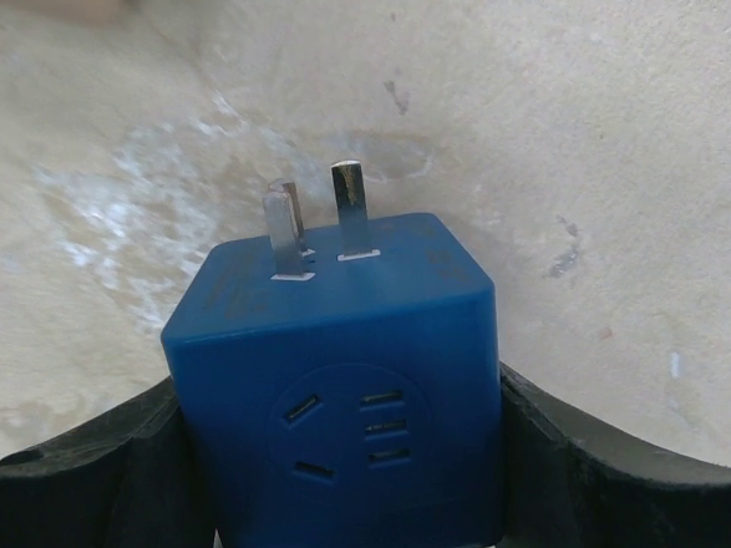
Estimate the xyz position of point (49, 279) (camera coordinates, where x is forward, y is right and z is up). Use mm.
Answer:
(167, -99, -2)

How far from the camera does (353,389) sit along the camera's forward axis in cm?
9.4

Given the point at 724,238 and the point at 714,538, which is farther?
the point at 724,238

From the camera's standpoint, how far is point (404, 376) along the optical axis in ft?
0.311

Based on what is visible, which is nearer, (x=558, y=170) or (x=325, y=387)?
(x=325, y=387)

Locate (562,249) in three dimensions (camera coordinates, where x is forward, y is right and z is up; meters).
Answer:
(0.165, 0.060, 0.007)

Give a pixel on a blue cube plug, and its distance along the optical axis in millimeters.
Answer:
(341,389), 94 millimeters

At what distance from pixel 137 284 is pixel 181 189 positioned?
0.111ft

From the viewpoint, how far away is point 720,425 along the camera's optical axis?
0.603 ft

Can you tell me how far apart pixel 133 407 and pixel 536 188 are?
121 mm

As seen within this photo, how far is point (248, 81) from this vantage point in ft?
0.492

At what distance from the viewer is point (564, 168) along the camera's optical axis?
0.516 feet

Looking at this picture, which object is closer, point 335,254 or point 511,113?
point 335,254

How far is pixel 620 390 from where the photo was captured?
0.180 metres

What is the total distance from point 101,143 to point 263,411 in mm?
104

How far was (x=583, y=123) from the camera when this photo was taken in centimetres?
15.3

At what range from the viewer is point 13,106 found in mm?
151

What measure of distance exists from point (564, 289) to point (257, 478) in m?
0.113
